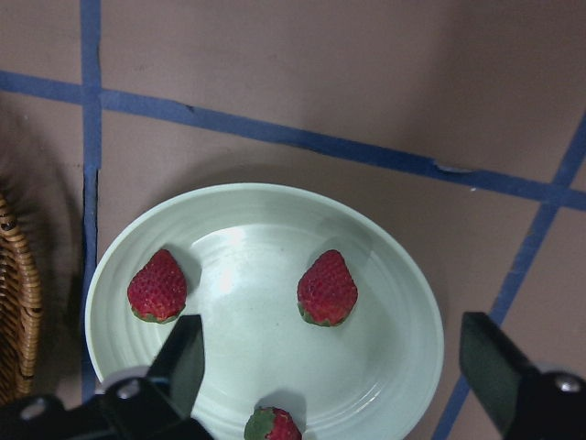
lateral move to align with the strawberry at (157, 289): 3.4 inches left
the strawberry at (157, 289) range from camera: 8.7 inches
